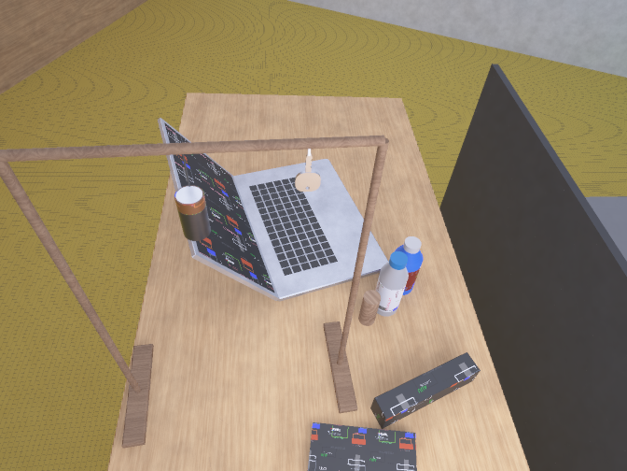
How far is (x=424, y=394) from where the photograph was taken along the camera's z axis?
700 mm

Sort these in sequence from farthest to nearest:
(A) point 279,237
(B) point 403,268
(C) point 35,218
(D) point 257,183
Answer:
(D) point 257,183, (A) point 279,237, (B) point 403,268, (C) point 35,218

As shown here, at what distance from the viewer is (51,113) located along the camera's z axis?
8.323 feet

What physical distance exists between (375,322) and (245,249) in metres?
0.277

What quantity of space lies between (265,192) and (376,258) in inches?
11.68

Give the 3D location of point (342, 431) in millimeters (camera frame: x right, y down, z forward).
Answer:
(45, 300, 692)

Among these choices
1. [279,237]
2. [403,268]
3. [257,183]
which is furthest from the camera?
[257,183]

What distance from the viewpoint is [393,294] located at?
788mm

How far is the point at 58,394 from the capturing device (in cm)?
154.2

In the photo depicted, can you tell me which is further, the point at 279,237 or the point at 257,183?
the point at 257,183

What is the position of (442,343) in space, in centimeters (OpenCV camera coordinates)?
(23.5, 19.6, 81.0)

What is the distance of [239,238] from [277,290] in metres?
0.120

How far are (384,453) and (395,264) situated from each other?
290 millimetres

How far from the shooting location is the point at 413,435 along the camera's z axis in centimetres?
69.1

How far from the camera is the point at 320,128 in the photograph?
1220 mm

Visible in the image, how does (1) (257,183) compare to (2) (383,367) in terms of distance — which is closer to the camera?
(2) (383,367)

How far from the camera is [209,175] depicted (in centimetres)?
92.8

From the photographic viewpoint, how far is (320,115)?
4.135 feet

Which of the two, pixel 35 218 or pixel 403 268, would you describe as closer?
pixel 35 218

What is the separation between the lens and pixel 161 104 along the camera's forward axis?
2.652m

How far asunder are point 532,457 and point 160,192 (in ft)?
5.989

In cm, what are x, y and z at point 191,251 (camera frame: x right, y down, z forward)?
(-18.0, 2.4, 68.4)

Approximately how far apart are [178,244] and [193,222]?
532mm
